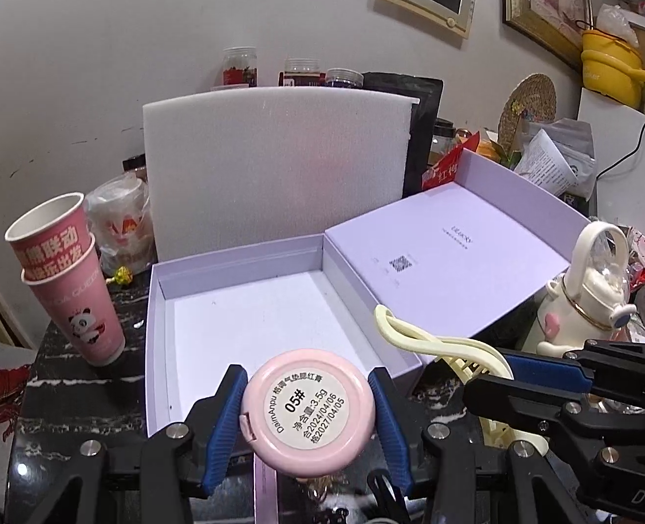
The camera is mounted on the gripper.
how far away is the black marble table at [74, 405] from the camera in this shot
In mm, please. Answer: about 208 mm
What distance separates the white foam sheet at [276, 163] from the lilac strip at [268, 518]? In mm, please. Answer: about 357 mm
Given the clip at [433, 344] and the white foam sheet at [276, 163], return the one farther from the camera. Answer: the white foam sheet
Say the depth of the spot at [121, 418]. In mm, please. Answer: about 211 mm
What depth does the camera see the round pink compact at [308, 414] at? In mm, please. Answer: about 92 mm
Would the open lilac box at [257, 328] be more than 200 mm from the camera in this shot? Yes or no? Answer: yes
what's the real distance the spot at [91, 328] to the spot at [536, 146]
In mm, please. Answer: about 704 mm
